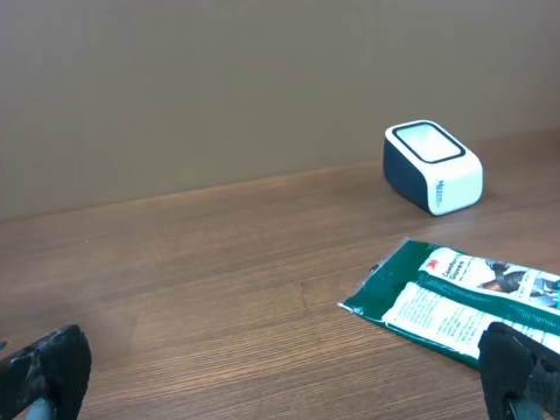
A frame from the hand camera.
Query: What's farther from the viewpoint: the point at x=169, y=277 or the point at x=179, y=391?
Result: The point at x=169, y=277
Query: how far is the point at x=104, y=322 from the point at x=179, y=391 in real life
Result: 12.3 cm
Query: The point at x=555, y=119 or the point at x=338, y=334, farther from camera?
Result: The point at x=555, y=119
Query: Quick check: how far is the point at x=555, y=119 from the point at x=338, y=334?
Result: 66.7 cm
Query: In this photo, does the point at x=104, y=322 lie less than 15 cm from the point the shot was taken from? Reply YES or NO.
Result: NO
